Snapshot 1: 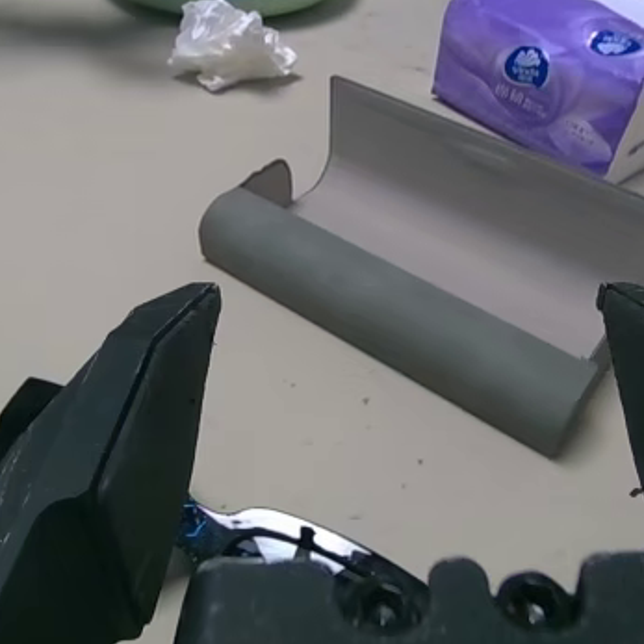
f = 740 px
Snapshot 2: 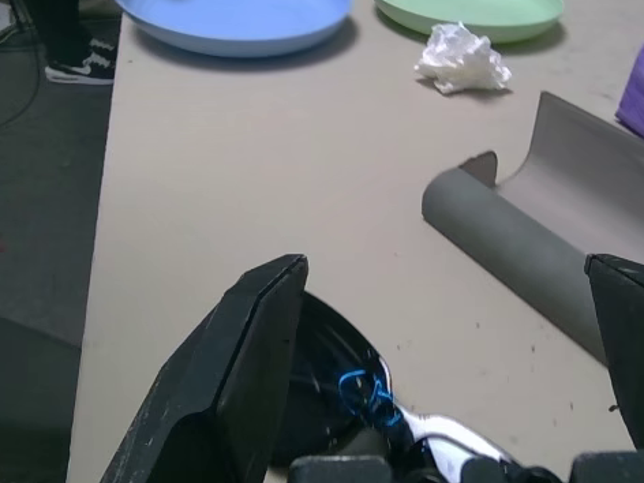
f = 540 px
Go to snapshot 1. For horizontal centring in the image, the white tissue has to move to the right.
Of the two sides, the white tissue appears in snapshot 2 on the right.
